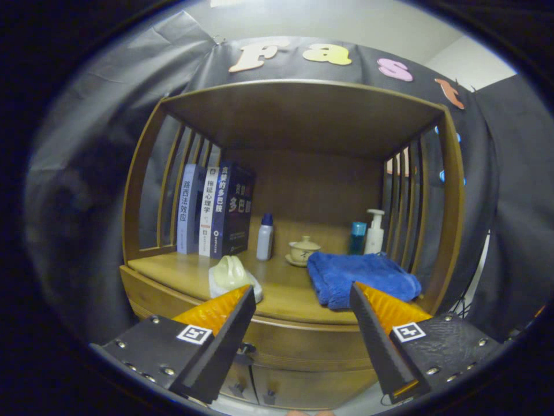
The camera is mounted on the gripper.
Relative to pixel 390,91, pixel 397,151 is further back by 20 cm.
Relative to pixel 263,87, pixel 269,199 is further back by 32 cm.
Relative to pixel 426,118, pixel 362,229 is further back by 21 cm.
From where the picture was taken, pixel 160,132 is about 61 cm away.
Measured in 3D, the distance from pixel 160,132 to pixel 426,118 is 87 cm.
